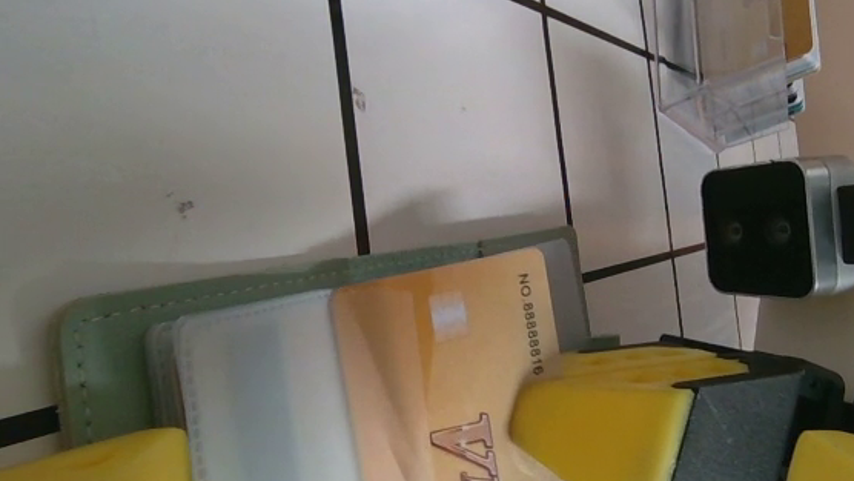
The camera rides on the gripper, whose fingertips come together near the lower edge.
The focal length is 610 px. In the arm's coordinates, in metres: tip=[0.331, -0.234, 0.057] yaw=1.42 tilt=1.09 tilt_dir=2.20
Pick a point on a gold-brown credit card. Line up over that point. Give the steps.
Gold-brown credit card: pixel (441, 434)
Going straight down, the gripper lands at: (317, 438)
Gap right in the image ≈ 0.028 m
Gap up in the image ≈ -0.001 m
Image right, in the arm's axes = (cos(yaw), sin(yaw)) = (cos(1.42), sin(1.42)) = (0.150, 0.989)
Image up, in the arm's axes = (-sin(yaw), cos(yaw)) = (-0.989, 0.150)
Move = gap right × image right + gap up × image up = 0.028 × (0.150, 0.989) + (-0.001) × (-0.989, 0.150) = (0.005, 0.028) m
Goal = tip + move = (0.331, -0.234) + (0.005, 0.028) = (0.336, -0.206) m
Length of the move = √(0.005² + 0.028²) = 0.028 m
Lined up already (within 0.02 m)? 0.028 ≥ 0.02, so no
